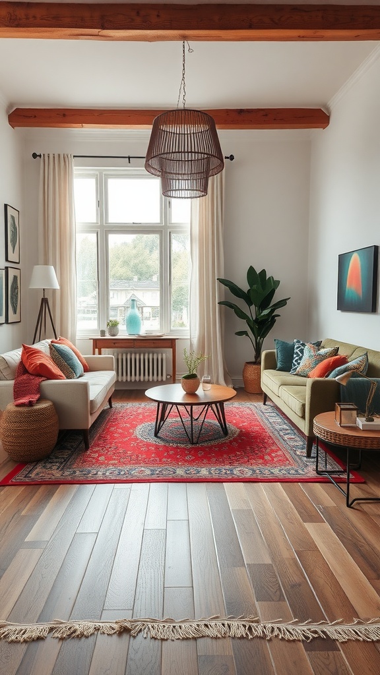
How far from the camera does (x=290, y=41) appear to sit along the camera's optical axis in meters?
3.79

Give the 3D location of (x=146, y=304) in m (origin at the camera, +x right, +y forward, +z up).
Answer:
(-0.59, 6.37, 0.45)

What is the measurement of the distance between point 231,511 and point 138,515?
521mm

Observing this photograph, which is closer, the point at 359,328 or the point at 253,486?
the point at 253,486

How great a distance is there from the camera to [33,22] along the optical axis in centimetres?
349

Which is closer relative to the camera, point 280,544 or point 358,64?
point 280,544

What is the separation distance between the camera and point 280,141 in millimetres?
6215

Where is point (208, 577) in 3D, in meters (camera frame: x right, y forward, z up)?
(0.08, 1.99, -1.03)

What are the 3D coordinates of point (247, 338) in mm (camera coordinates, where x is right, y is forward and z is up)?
(790, 6441, -14)

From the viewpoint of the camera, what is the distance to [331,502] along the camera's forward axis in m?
2.73

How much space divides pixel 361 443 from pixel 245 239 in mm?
4142

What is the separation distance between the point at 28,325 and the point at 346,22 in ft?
15.8

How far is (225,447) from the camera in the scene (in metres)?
3.71

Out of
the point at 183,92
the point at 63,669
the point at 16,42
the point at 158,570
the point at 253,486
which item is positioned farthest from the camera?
the point at 183,92

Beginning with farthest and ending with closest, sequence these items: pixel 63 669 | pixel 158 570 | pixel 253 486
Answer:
pixel 253 486 → pixel 158 570 → pixel 63 669

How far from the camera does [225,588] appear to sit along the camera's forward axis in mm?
1915

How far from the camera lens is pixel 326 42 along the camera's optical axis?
13.4 feet

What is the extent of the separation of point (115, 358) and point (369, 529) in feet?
14.1

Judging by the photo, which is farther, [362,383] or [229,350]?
[229,350]

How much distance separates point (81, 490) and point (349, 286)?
10.8 ft

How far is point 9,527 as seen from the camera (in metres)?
2.42

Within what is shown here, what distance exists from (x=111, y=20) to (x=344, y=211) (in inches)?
113

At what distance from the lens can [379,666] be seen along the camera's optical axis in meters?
1.51
